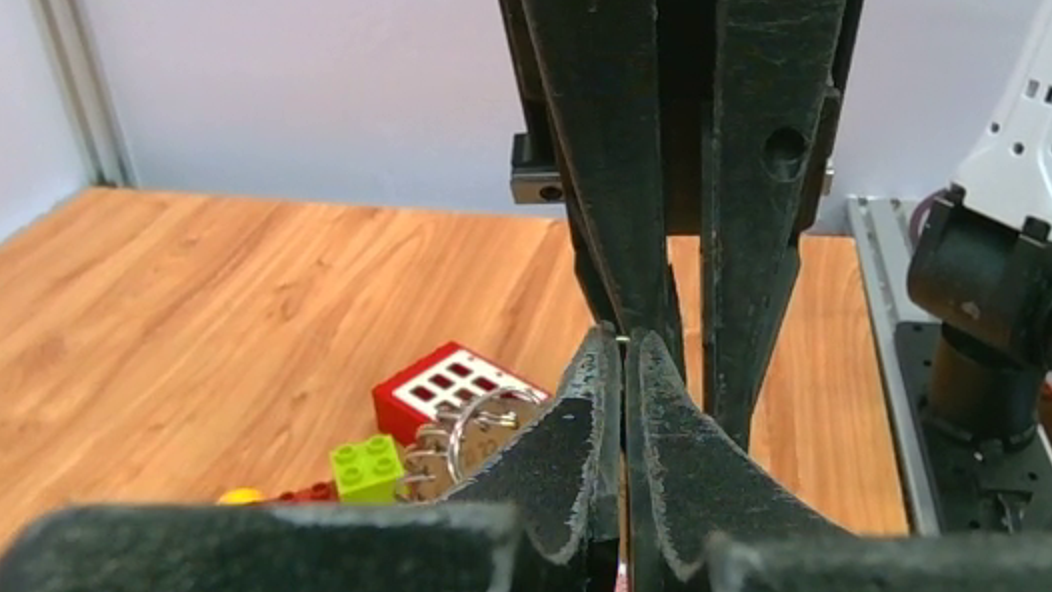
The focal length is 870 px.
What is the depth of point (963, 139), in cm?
76.7
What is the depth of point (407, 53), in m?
0.781
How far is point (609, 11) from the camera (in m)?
0.143
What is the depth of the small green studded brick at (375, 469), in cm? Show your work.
Physical span ≈ 3.3 cm
Opposite edges: (335, 478), (401, 465)
Apparent span = √((401 − 335)² + (478 − 465)²) = 67 px
Distance from the camera = focal length × physical span / apparent span = 870 × 3.3 / 67 = 42.9 cm
